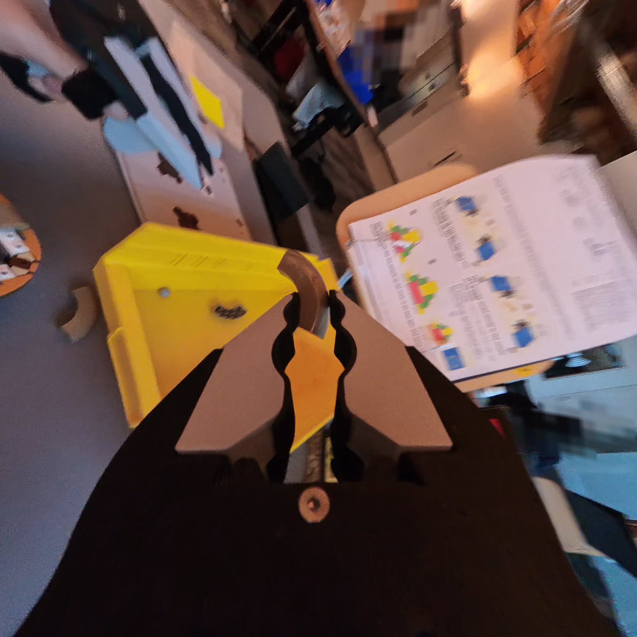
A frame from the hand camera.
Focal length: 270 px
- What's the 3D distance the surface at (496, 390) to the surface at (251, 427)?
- 242 centimetres
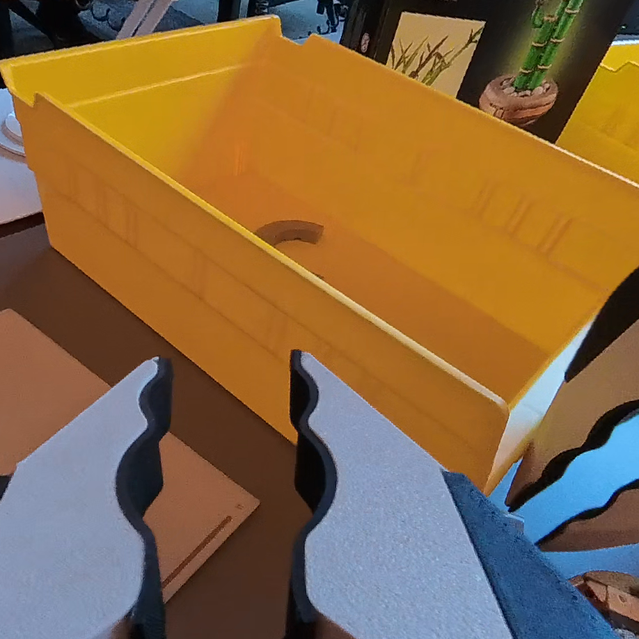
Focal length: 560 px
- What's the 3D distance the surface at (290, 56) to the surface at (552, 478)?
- 32 centimetres
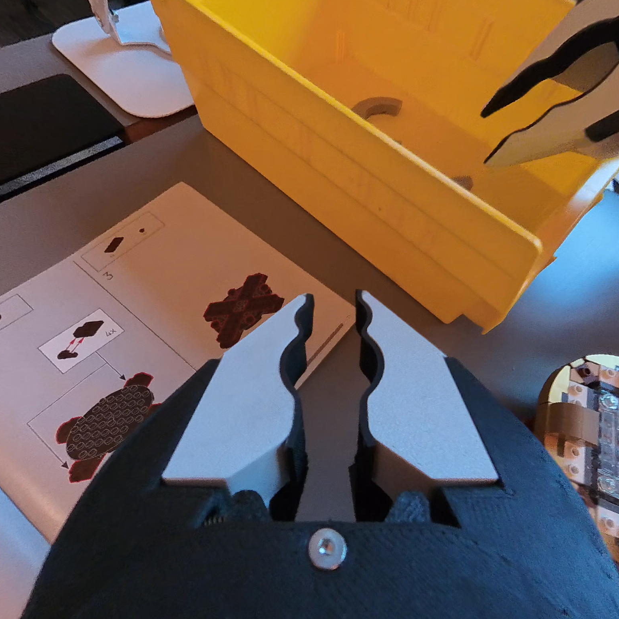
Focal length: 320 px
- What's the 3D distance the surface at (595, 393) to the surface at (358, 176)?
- 17 centimetres
